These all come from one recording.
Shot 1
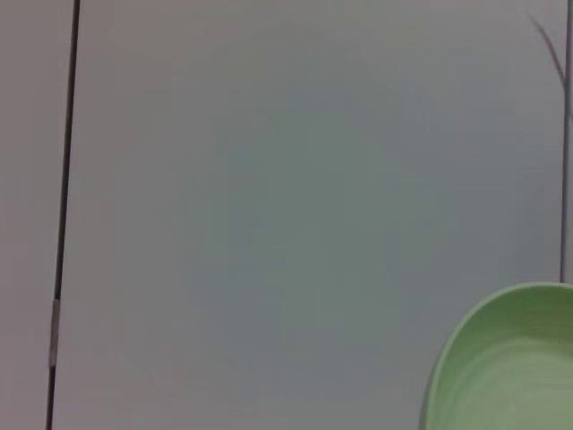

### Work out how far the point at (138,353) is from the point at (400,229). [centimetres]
23.3 cm

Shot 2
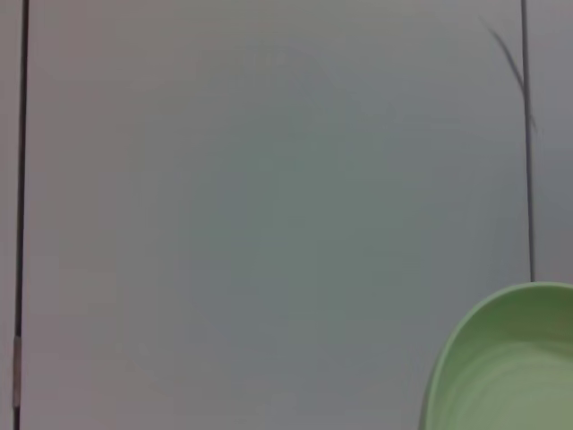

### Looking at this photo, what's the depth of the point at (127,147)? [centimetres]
39.3 cm

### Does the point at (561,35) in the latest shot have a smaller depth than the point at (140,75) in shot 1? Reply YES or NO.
NO

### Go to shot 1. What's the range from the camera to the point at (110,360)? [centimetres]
38.6 cm

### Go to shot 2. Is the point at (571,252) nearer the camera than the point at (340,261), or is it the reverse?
The point at (340,261)

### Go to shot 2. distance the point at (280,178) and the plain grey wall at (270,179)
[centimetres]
0.9 cm

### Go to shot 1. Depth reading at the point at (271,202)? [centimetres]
42.6 cm

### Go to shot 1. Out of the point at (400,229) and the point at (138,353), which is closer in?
The point at (138,353)

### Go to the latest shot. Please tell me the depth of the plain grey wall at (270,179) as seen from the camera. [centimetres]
43.1 cm

